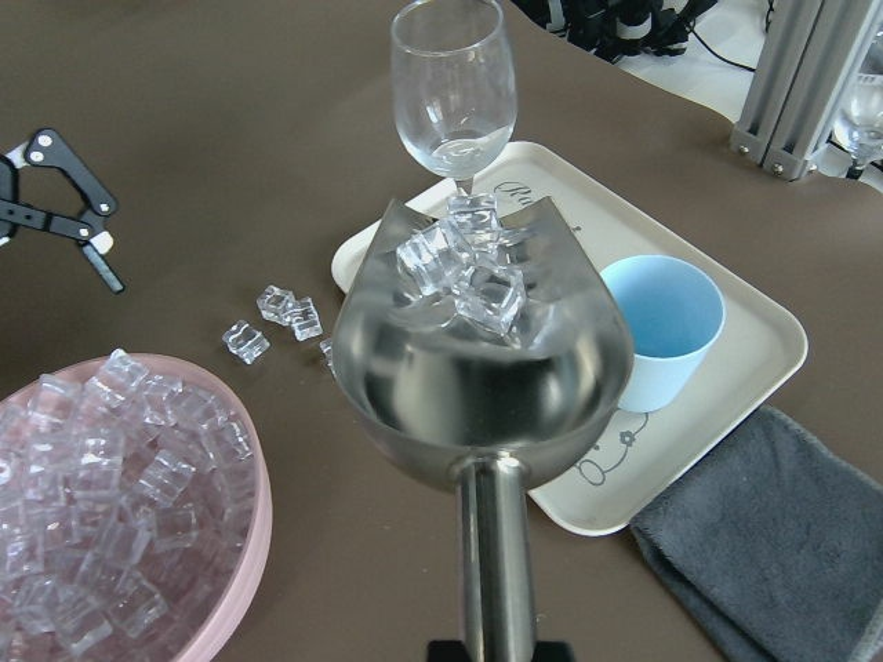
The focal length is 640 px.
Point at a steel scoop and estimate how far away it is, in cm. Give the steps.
Position in the image: (479, 413)
Edges: (394, 463), (631, 348)
Apparent span = √((631 − 394)² + (463 − 348)²) = 263 px
Real span ≈ 6.7 cm
Distance from the camera = focal length × real span / apparent span = 640 × 6.7 / 263 = 16.3 cm
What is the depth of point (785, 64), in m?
0.46
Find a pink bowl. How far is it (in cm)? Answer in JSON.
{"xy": [231, 607], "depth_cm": 29.7}
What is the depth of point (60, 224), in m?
0.37
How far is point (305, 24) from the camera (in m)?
0.75
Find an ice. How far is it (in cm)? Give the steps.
Position in the image: (243, 338)
Edges: (231, 327), (258, 354)
Apparent span = √((258 − 231)² + (354 − 327)²) = 38 px
Real span ≈ 3.0 cm
Distance from the camera = focal length × real span / apparent span = 640 × 3.0 / 38 = 50.5 cm
